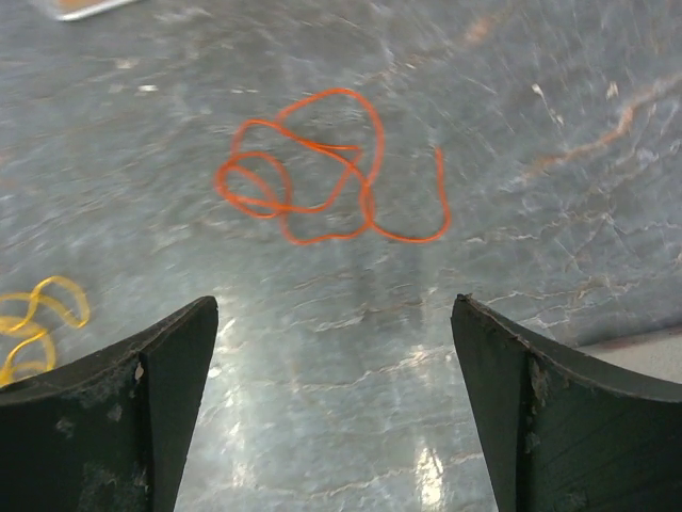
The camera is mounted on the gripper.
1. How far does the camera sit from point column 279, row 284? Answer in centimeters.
28.1 centimetres
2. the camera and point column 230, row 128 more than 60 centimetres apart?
nope
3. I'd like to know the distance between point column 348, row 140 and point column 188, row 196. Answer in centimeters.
11.7 centimetres
